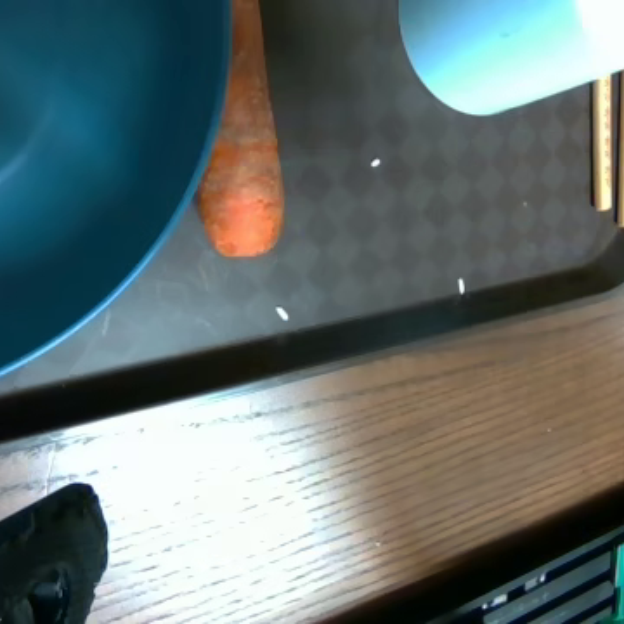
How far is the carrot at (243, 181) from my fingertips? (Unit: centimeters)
Right now, the carrot at (243, 181) is 11.6 cm from the gripper tips.
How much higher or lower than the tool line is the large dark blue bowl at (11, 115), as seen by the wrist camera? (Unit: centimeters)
In the end effector frame, the vertical misalignment between the approach axis and the large dark blue bowl at (11, 115) is 5.2 cm up.
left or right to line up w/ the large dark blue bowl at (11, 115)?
To grasp the large dark blue bowl at (11, 115), the jaws have to slide left.
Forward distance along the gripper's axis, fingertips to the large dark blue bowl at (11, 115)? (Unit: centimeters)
In the pointing direction, the distance still to close between the jaws and the large dark blue bowl at (11, 115) is 10.7 cm.
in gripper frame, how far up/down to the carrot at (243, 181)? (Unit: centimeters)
The TCP, moving up or down in the gripper's own frame to center on the carrot at (243, 181), needs to go 3.2 cm up.
